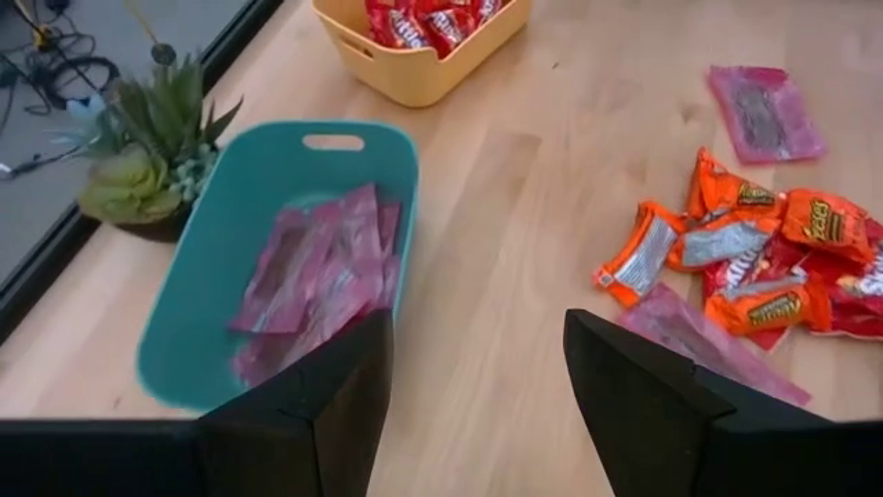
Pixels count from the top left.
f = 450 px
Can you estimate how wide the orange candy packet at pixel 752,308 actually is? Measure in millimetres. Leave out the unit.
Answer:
30
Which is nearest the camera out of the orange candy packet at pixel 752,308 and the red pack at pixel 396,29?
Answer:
orange candy packet
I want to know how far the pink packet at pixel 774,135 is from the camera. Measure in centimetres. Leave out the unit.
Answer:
38
